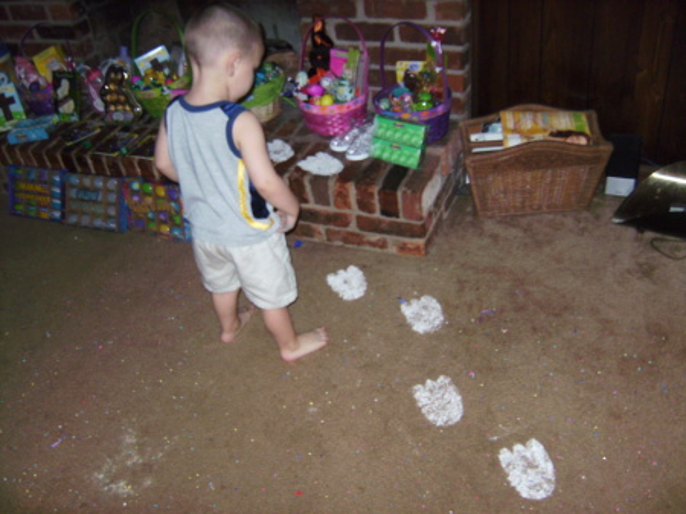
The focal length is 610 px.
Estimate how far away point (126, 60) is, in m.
2.730
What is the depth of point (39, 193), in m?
2.676
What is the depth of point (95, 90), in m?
2.723
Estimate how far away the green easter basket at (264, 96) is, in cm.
244.7
